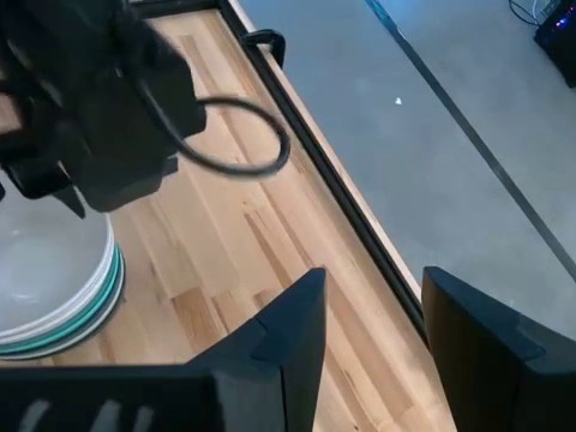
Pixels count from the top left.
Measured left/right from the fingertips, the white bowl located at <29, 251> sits 11.8 inches left.
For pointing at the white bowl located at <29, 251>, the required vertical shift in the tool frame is down.
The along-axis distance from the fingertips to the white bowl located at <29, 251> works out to 9.0 inches.
